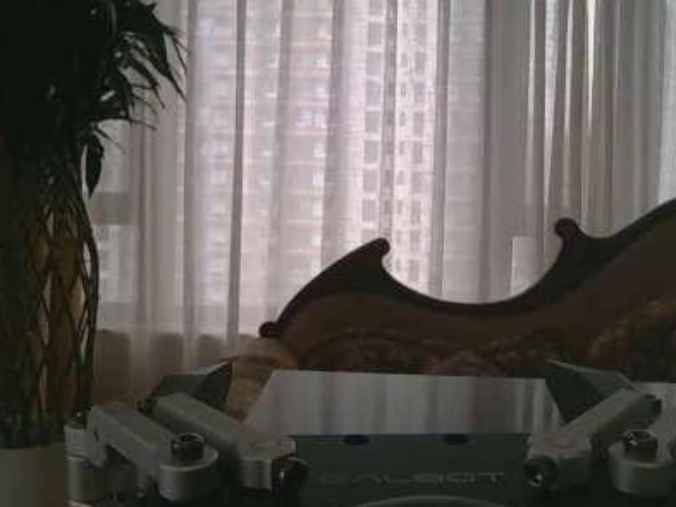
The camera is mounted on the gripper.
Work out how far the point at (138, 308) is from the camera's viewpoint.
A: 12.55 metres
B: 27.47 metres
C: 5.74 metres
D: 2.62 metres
D
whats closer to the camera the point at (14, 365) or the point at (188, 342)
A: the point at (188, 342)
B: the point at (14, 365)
B
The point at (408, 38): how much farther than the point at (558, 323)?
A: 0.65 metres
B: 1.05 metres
A
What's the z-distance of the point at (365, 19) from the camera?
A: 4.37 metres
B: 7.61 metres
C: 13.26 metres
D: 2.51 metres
D
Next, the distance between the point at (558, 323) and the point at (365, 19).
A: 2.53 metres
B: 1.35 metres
B
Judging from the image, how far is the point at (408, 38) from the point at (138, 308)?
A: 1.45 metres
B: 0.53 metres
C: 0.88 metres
A
